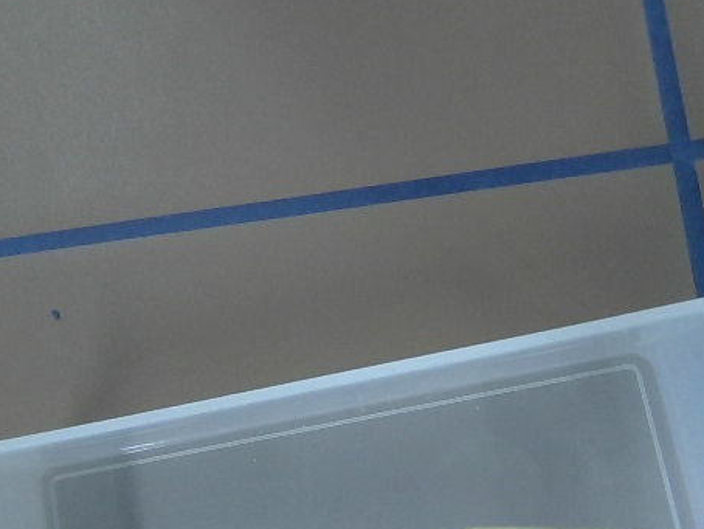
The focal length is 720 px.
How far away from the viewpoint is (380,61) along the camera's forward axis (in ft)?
1.231

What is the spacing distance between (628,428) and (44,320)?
29.3 cm

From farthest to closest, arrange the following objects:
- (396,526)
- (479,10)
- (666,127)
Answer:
(479,10)
(666,127)
(396,526)

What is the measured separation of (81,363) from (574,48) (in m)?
0.293

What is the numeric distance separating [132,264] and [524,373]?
0.203 meters

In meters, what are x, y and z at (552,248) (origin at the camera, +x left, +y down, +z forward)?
(-0.095, -0.007, 0.346)

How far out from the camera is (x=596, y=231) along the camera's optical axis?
34.5 cm

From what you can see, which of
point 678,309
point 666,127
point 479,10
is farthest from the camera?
point 479,10

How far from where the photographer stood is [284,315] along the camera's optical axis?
1.169 ft

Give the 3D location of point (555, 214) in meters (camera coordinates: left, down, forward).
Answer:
(-0.097, -0.024, 0.348)

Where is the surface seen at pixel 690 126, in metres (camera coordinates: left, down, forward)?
(-0.161, -0.065, 0.349)

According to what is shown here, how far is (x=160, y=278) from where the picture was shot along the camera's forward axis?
1.207 feet

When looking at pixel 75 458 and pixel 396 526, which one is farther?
pixel 75 458

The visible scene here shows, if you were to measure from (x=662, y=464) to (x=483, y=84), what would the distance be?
199 millimetres

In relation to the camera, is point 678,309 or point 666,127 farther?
point 666,127

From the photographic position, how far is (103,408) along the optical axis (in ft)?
1.178

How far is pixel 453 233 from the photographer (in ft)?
1.159

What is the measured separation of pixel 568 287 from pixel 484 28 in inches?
5.41

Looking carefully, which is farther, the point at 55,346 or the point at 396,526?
the point at 55,346

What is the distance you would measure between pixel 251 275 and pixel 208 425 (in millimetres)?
77

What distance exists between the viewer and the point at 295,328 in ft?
1.163

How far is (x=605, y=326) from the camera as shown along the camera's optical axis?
0.239 m

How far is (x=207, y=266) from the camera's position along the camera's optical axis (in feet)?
1.201
